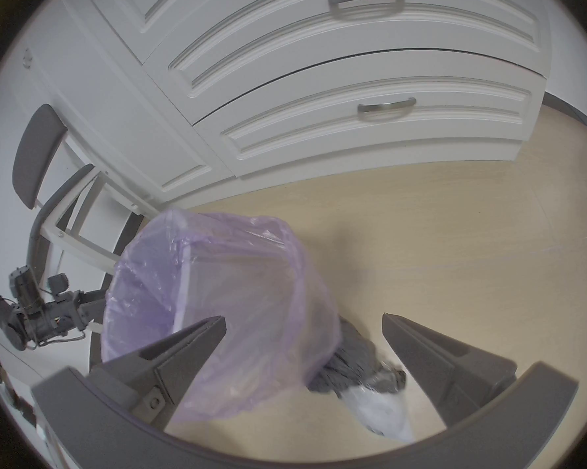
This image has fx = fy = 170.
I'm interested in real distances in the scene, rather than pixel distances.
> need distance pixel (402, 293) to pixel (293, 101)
roughly 39.0 cm
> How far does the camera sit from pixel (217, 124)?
Depth: 32.0 cm.
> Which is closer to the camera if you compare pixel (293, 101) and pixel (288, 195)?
Pixel (293, 101), I think.
